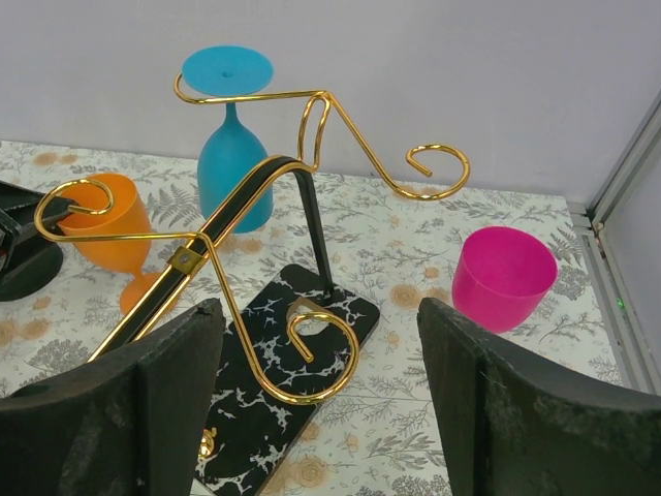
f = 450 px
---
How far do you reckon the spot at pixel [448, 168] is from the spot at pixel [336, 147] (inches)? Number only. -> 7.1
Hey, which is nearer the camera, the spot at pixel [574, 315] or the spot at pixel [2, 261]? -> spot at pixel [2, 261]
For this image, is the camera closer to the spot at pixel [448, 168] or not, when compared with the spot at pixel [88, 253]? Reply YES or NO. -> NO.
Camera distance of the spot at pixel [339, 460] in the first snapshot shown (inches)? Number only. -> 17.2
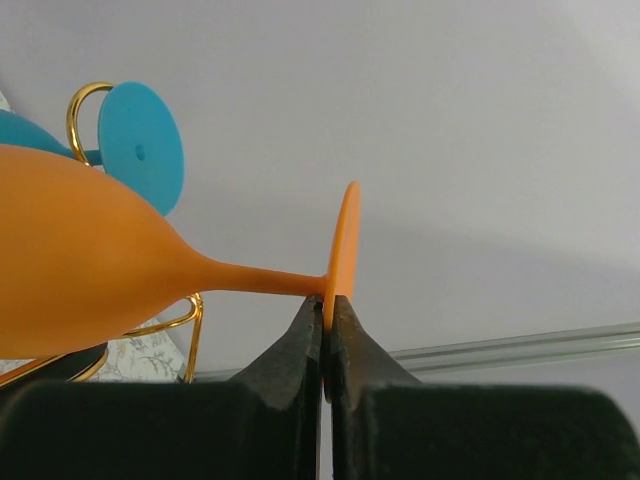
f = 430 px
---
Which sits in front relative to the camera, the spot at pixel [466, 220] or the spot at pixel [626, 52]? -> spot at pixel [626, 52]
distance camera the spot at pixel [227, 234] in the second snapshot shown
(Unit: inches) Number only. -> 23.1
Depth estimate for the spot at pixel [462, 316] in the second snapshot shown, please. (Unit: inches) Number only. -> 25.0
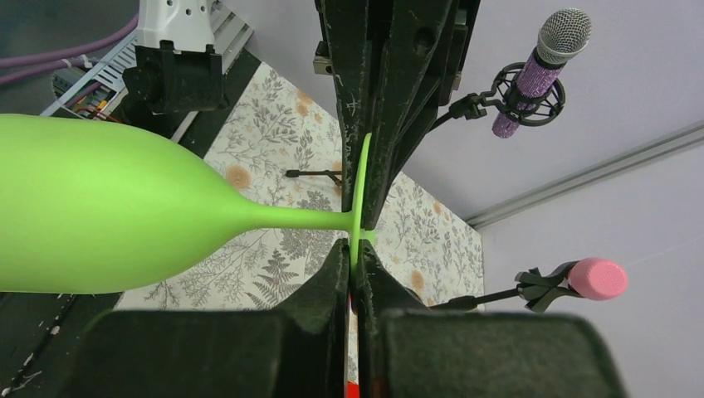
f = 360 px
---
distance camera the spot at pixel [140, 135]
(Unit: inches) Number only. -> 6.1
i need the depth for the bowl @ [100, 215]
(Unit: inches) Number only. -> 5.1
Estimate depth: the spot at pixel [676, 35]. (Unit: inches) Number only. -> 22.3
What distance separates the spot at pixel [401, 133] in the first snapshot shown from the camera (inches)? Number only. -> 26.6
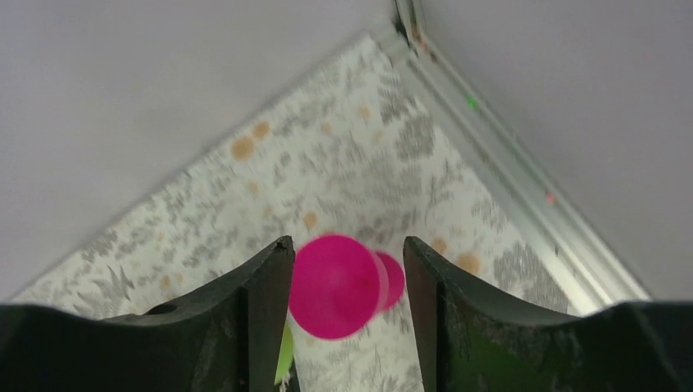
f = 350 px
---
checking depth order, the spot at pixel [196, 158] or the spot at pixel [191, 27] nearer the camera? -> spot at pixel [191, 27]
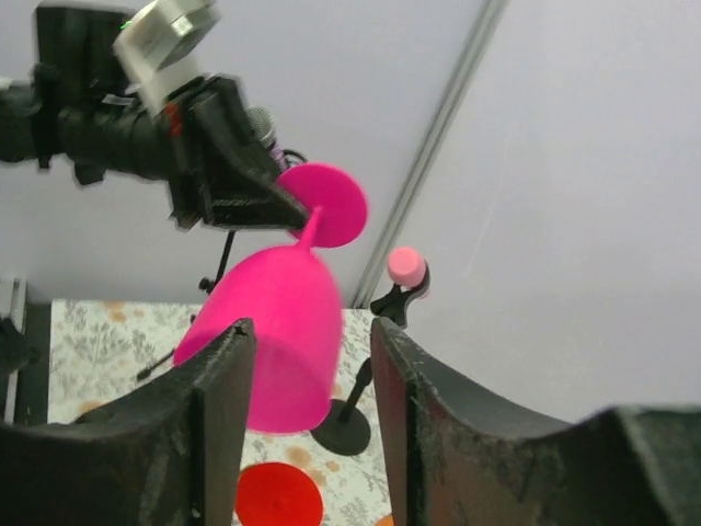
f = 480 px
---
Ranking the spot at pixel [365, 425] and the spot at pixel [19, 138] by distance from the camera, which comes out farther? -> spot at pixel [365, 425]
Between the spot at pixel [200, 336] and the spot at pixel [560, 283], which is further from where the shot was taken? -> spot at pixel [560, 283]
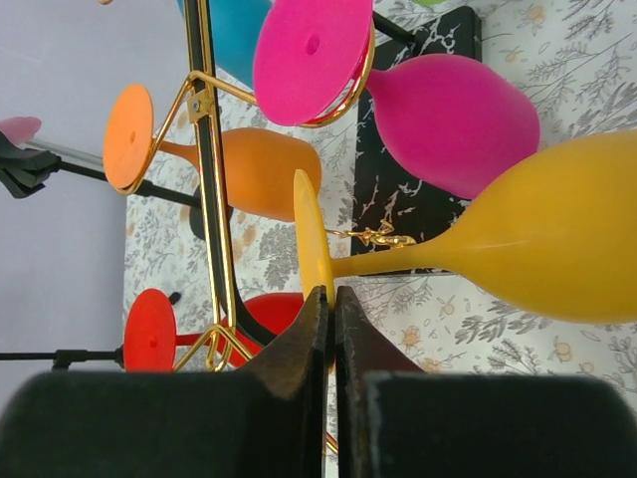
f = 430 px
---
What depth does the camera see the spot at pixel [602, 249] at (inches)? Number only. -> 5.0
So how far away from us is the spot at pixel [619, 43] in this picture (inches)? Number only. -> 12.9
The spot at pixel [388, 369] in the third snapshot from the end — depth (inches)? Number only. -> 16.4
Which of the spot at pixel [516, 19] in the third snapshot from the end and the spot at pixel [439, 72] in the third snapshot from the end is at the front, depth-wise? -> spot at pixel [516, 19] in the third snapshot from the end
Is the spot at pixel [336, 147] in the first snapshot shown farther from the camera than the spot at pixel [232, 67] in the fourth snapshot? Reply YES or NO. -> YES.
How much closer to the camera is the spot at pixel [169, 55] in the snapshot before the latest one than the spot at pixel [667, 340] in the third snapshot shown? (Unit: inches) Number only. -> 11.4
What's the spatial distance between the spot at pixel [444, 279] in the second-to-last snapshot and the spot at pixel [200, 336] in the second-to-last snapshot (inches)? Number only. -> 32.5
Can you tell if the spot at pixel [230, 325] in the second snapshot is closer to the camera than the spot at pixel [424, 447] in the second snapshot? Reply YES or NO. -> NO.
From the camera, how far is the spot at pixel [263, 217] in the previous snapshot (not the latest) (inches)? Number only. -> 13.8
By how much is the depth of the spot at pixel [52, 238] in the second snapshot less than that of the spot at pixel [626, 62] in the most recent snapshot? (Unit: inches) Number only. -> 7.4
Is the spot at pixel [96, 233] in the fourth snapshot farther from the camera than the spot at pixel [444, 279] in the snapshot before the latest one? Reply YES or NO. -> NO.
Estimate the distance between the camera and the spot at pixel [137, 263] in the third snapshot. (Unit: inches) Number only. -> 5.5
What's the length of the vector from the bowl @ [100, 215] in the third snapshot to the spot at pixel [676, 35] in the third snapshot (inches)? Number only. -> 31.2
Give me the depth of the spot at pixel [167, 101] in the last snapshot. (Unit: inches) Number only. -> 33.6
